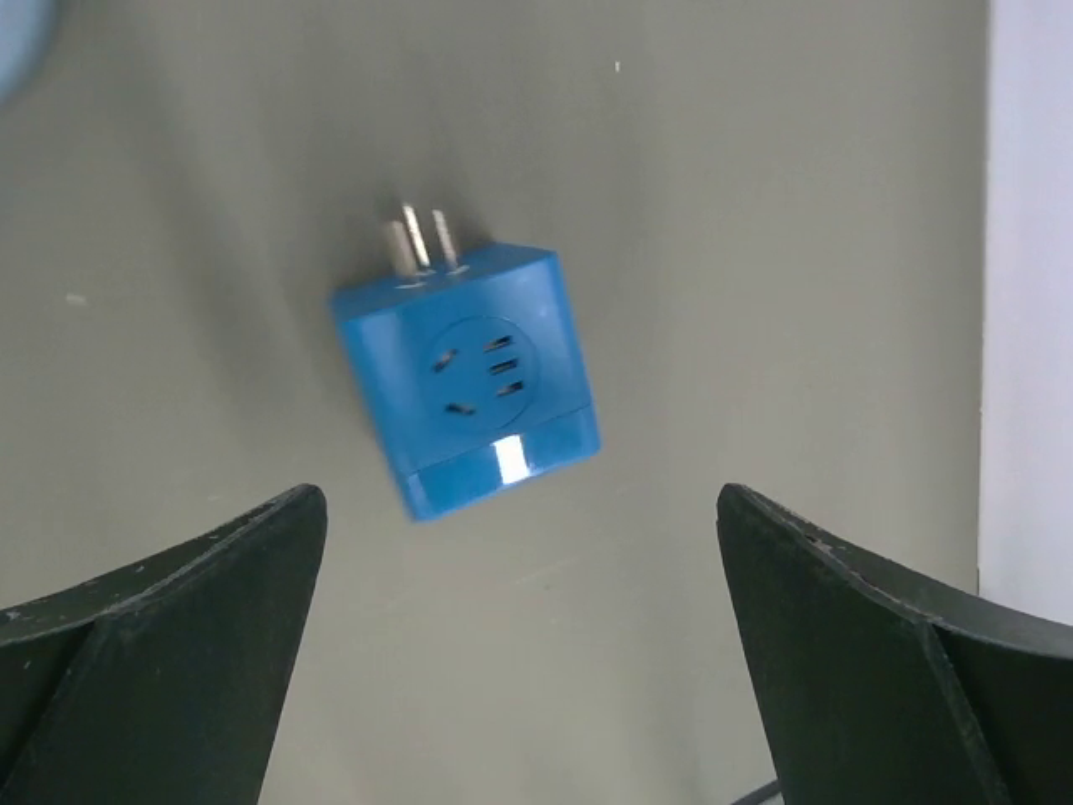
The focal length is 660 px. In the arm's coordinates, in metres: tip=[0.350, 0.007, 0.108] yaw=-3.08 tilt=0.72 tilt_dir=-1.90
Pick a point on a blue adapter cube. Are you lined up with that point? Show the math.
Blue adapter cube: pixel (478, 378)
Going straight down, the gripper lands at: (484, 458)
Offset right in the picture ≈ -0.002 m
Offset up in the picture ≈ 0.022 m
Picture right, in the arm's axes = (cos(yaw), sin(yaw)) = (cos(-3.08), sin(-3.08)) = (-0.998, -0.062)
Picture up, in the arm's axes = (-sin(yaw), cos(yaw)) = (0.062, -0.998)
Move = offset right * picture right + offset up * picture up = -0.002 * (-0.998, -0.062) + 0.022 * (0.062, -0.998) = (0.003, -0.022) m
Goal = tip + move = (0.350, 0.007) + (0.003, -0.022) = (0.353, -0.015) m
Length of the move = sqrt(0.003^2 + (-0.022)^2) = 0.022 m
Lined up (within 0.02 m)? 0.022 >= 0.02, so no
